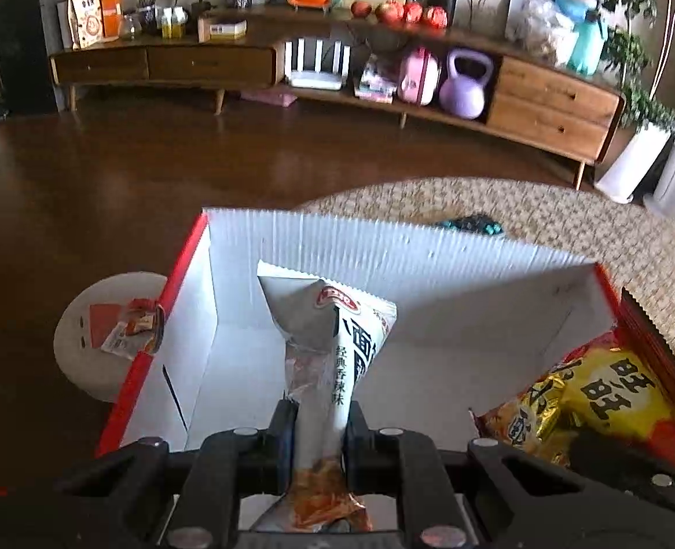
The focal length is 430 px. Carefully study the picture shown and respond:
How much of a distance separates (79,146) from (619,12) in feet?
7.685

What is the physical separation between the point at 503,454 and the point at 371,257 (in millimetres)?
213

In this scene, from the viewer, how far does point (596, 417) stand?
133mm

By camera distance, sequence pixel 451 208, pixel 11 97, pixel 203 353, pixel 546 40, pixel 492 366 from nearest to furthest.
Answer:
1. pixel 203 353
2. pixel 492 366
3. pixel 451 208
4. pixel 546 40
5. pixel 11 97

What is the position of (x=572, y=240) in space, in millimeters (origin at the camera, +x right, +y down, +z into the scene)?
(292, -46, 481)

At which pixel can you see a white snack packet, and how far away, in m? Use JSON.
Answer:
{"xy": [330, 361], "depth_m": 0.133}

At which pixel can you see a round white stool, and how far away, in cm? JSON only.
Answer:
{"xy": [90, 370], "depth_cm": 62.4}

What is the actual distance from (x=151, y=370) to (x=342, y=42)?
1773 mm

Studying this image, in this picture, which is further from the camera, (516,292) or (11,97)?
(11,97)

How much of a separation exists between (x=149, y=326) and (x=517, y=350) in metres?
0.602

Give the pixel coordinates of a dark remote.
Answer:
(470, 223)

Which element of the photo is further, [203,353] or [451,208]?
[451,208]

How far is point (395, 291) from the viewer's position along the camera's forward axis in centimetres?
30.5

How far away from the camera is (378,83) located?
61.83 inches

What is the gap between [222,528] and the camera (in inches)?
2.31

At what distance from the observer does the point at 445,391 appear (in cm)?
31.0

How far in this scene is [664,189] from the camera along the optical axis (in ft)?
5.021

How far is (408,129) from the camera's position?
1800 mm

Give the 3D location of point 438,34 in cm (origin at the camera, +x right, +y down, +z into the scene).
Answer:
(38.1, -89.8, 141.1)

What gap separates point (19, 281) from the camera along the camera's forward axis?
3.414 feet
